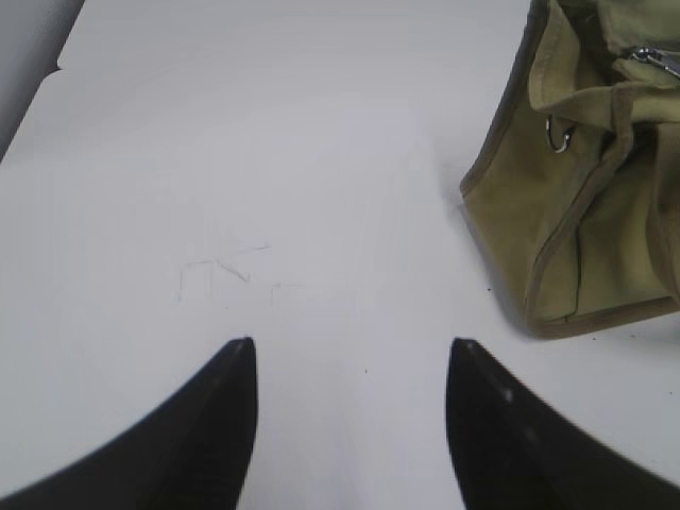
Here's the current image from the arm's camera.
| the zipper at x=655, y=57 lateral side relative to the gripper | right |
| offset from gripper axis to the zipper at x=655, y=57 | right 15.7 cm, up 6.5 cm |
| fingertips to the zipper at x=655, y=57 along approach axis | 18.6 cm |
